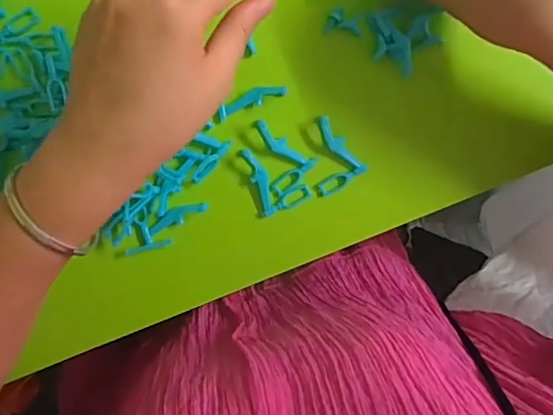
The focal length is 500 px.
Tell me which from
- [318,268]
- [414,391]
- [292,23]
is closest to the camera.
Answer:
[414,391]

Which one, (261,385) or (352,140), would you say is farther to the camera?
(352,140)

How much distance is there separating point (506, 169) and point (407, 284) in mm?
116

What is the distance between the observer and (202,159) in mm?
353

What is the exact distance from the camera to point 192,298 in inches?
15.72

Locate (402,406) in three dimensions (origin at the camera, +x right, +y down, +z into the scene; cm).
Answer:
(6.6, 10.4, 27.2)

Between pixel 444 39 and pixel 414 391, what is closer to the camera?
pixel 414 391

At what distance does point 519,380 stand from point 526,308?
0.672 feet

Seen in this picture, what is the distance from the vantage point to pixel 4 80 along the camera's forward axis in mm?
341

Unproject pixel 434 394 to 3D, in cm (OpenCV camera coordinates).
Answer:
(8.4, 10.0, 27.7)

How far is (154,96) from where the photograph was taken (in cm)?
23.2

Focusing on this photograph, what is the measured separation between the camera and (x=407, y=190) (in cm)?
39.0

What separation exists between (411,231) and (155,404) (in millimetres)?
696

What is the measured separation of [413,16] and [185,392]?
29.0 cm

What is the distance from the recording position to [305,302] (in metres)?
0.399

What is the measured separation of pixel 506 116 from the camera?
0.365m

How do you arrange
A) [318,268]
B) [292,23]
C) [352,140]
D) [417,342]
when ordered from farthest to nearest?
[318,268] > [352,140] > [292,23] > [417,342]

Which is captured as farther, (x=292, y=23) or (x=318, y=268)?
(x=318, y=268)

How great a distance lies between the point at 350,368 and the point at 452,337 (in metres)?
0.101

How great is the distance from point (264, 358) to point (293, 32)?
0.220 m

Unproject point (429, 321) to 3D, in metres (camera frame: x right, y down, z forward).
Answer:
(0.109, 0.081, 0.367)

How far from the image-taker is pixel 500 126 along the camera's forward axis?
368mm

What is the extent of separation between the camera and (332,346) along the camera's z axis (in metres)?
0.307
